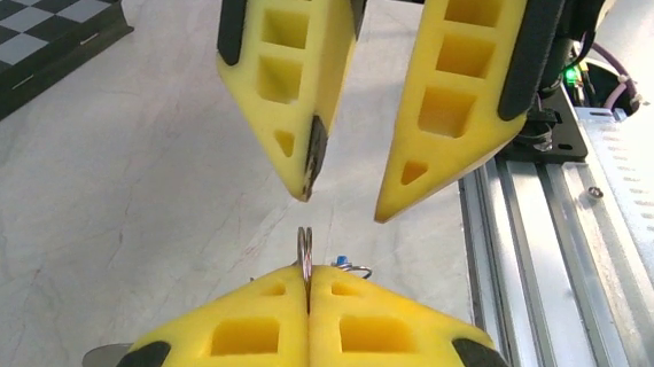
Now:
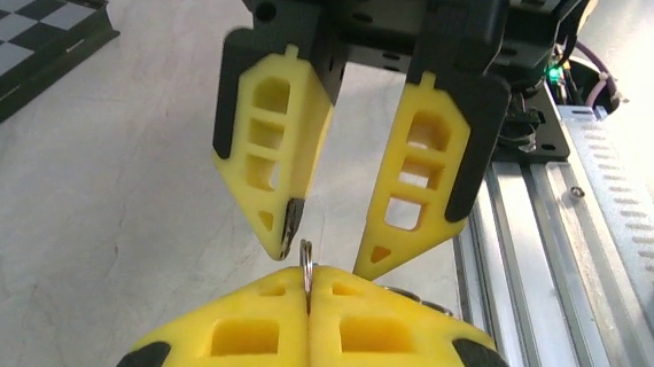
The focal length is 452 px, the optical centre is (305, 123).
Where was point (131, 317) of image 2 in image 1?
[133, 304]
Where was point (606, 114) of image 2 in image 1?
[625, 116]
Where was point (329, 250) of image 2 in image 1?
[337, 244]
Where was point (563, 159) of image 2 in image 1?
[581, 160]
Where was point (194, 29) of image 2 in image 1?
[207, 26]
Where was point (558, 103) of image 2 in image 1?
[575, 105]
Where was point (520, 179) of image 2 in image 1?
[535, 179]
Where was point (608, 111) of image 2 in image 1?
[628, 114]
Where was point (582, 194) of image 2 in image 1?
[600, 194]
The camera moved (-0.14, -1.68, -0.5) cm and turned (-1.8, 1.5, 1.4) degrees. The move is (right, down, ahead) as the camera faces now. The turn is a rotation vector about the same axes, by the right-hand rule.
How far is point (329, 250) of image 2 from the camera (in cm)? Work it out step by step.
Same point in image 1: (337, 244)
Lens distortion: small
Corrected for the turn = (337, 244) rotated by (1.8, -1.5, -1.4) degrees = (328, 228)
Disparity in y = 228 − 250 = -22 px
Pixels from centre = 228 − 123 = 105 px
Depth = (focal length × move down − pixels from centre × move ahead) ÷ disparity = (452 × (-1.68) − 105 × (-0.5)) ÷ (-22) = (-759.36 − (-52.5)) ÷ (-22) = -706.86 ÷ (-22) = 32.1 cm
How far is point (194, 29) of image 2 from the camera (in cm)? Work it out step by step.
Same point in image 1: (207, 26)
Lens distortion: small
Corrected for the turn = (207, 26) rotated by (1.8, -1.5, -1.4) degrees = (191, 13)
Disparity in y = 13 − 29 = -16 px
Pixels from centre = 13 − 123 = -110 px
Depth = (focal length × move down − pixels from centre × move ahead) ÷ disparity = (452 × (-1.68) − (-110) × (-0.5)) ÷ (-16) = (-759.36 − 55) ÷ (-16) = -814.36 ÷ (-16) = 50.9 cm
